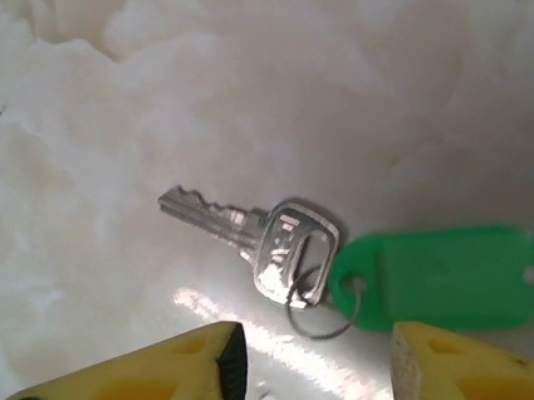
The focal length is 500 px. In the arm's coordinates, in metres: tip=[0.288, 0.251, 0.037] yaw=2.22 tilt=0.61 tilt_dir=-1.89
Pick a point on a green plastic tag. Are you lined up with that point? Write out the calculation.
Green plastic tag: pixel (469, 278)
Spot straight below the gripper: (354, 314)
Offset right in the picture ~ 0.026 m
Offset up in the picture ~ 0.009 m
Picture right, in the arm's axes = (cos(yaw), sin(yaw)) = (cos(2.22), sin(2.22)) = (-0.605, 0.797)
Picture up, in the arm's axes = (-sin(yaw), cos(yaw)) = (-0.797, -0.605)
Move = offset right * picture right + offset up * picture up = 0.026 * (-0.605, 0.797) + 0.009 * (-0.797, -0.605) = (-0.023, 0.015) m
Target = tip + move = (0.288, 0.251) + (-0.023, 0.015) = (0.265, 0.266) m
Length of the move = sqrt((-0.023)**2 + 0.015**2) = 0.027 m
Lined up (within 0.02 m)? 0.027 >= 0.02, so no
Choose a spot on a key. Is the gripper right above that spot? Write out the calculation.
Key: pixel (270, 238)
Spot straight below the gripper: (354, 314)
Offset right in the picture ~ -0.023 m
Offset up in the picture ~ 0.016 m
Picture right, in the arm's axes = (cos(yaw), sin(yaw)) = (cos(2.22), sin(2.22)) = (-0.605, 0.797)
Picture up, in the arm's axes = (-sin(yaw), cos(yaw)) = (-0.797, -0.605)
Move = offset right * picture right + offset up * picture up = -0.023 * (-0.605, 0.797) + 0.016 * (-0.797, -0.605) = (0.001, -0.028) m
Target = tip + move = (0.288, 0.251) + (0.001, -0.028) = (0.289, 0.223) m
Length of the move = sqrt(0.001**2 + (-0.028)**2) = 0.028 m
Lined up (within 0.02 m)? 0.028 >= 0.02, so no
